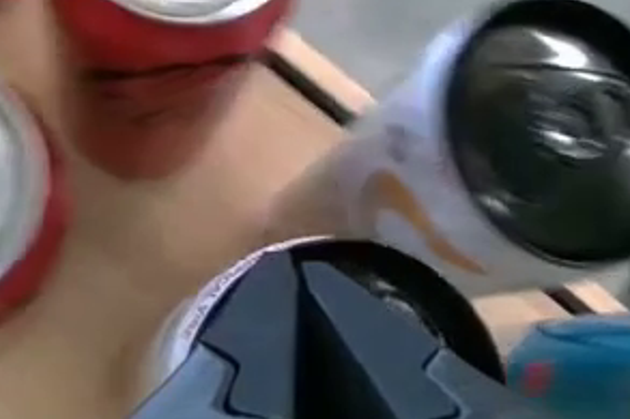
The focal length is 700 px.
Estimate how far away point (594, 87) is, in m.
0.14
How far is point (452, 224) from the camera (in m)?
0.13
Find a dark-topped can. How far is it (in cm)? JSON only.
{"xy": [512, 168], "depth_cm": 12.7}
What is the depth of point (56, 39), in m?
0.18
